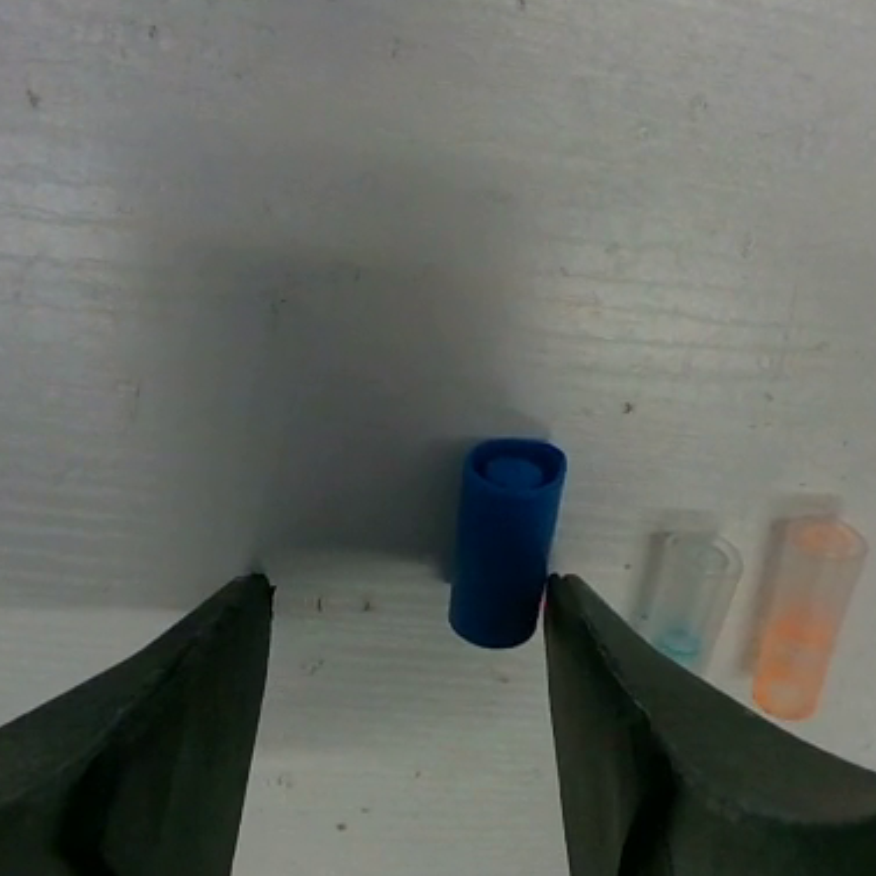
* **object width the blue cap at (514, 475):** 14 millimetres
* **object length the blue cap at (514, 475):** 34 millimetres
